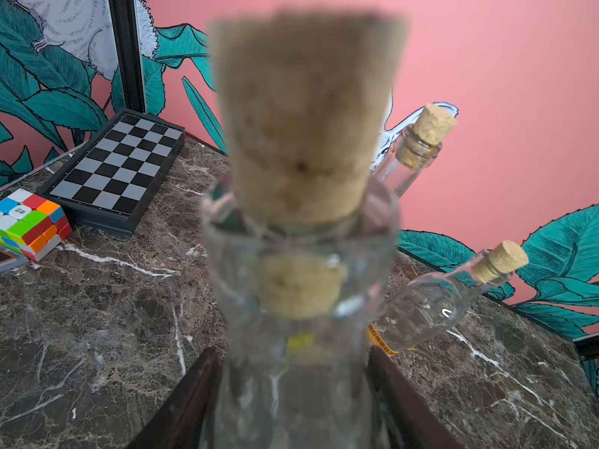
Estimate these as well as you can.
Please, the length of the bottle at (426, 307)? The length of the bottle at (426, 307) is about 18.7 centimetres.
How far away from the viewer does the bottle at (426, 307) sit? From where the picture was taken, the bottle at (426, 307) is about 25.9 centimetres away.
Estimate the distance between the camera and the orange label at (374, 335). The orange label at (374, 335) has a depth from the camera of 31.9 centimetres.
